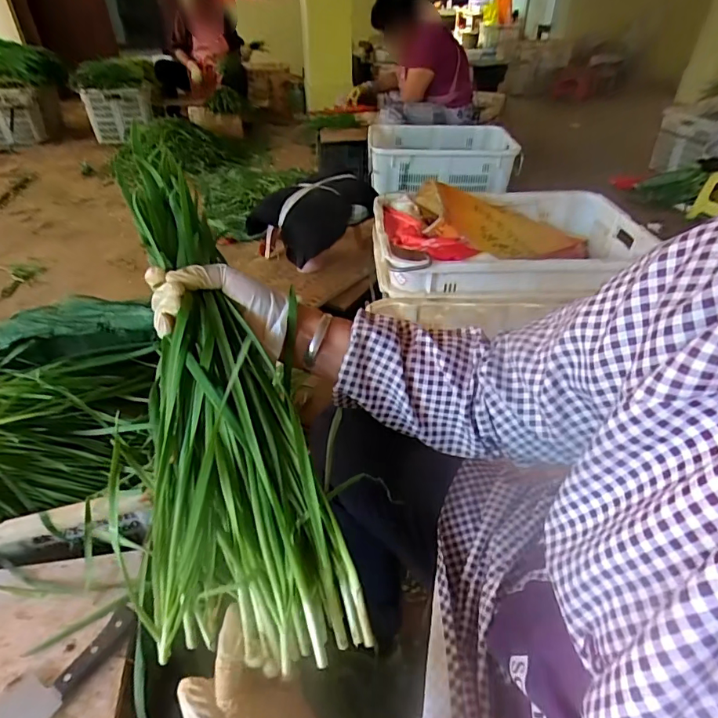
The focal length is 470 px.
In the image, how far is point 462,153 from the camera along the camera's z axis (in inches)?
86.12

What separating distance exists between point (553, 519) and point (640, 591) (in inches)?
3.25

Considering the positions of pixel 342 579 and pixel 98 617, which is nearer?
pixel 342 579

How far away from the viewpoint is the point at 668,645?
19.1 centimetres

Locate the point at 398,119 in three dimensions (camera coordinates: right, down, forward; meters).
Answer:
(0.177, -1.068, 2.107)

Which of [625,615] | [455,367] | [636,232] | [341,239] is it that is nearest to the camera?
[625,615]

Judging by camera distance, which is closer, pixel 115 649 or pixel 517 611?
pixel 517 611

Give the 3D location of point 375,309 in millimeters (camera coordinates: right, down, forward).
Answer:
(38, -113, 1072)

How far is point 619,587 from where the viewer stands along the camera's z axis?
256 mm

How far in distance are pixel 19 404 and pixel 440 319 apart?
83.0 cm

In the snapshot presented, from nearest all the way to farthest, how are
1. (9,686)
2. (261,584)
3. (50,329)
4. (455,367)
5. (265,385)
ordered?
1. (261,584)
2. (265,385)
3. (455,367)
4. (9,686)
5. (50,329)

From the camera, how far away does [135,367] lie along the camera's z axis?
2.812 ft

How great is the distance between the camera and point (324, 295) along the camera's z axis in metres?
1.38

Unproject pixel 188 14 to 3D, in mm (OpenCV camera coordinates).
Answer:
(-790, -1595, 2187)

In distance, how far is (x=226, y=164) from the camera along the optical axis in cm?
245.8

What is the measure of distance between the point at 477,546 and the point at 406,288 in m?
0.70

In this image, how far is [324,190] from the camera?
4.456ft

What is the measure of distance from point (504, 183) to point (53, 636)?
2.37m

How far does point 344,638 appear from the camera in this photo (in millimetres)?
366

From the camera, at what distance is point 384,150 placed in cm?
197.6

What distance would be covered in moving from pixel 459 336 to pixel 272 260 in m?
1.11

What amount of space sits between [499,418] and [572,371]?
3.87 inches

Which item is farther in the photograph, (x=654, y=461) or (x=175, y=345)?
(x=175, y=345)
